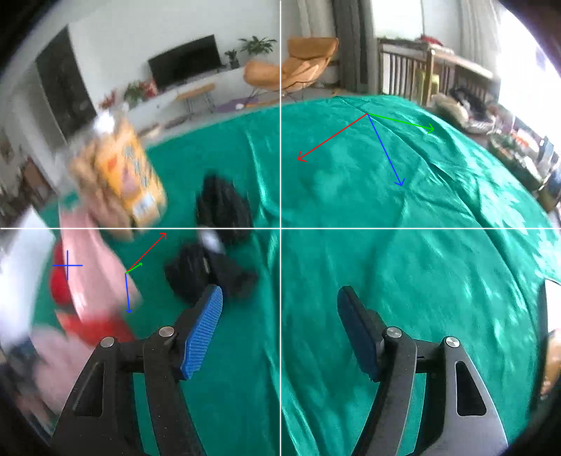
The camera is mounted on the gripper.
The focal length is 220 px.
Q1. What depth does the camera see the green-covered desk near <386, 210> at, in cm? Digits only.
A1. 21.0

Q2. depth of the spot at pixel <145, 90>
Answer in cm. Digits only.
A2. 208.4

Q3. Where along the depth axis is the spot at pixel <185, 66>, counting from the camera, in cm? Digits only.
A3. 202.7

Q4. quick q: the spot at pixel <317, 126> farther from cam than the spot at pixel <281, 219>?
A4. yes

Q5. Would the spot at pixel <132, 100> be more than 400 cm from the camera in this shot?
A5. no

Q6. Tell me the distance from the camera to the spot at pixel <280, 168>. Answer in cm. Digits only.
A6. 28.2

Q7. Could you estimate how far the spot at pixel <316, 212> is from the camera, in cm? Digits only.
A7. 22.2

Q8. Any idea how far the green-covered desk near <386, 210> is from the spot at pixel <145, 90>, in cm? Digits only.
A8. 330.6

